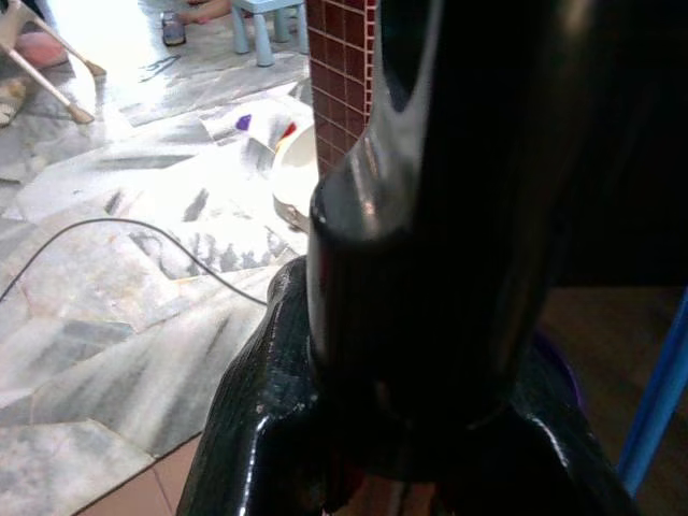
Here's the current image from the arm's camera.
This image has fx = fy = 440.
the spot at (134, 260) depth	121.4 cm.
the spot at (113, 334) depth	104.5 cm.
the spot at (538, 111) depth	5.7 cm.
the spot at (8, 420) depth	90.6 cm.
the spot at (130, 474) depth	82.8 cm.
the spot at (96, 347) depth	102.0 cm.
